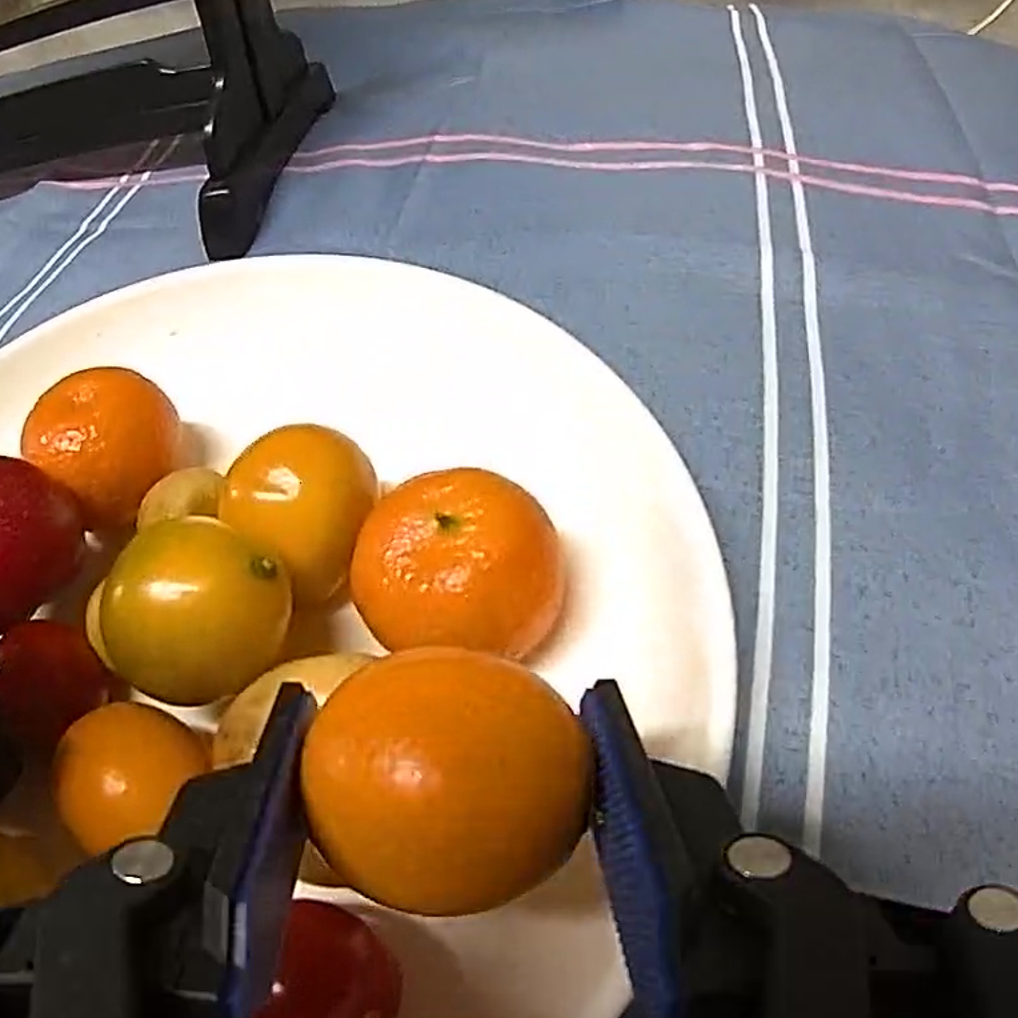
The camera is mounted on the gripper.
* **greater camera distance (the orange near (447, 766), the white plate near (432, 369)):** The white plate.
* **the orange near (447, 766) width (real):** 3.7 cm.
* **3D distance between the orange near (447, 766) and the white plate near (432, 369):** 14.0 cm.
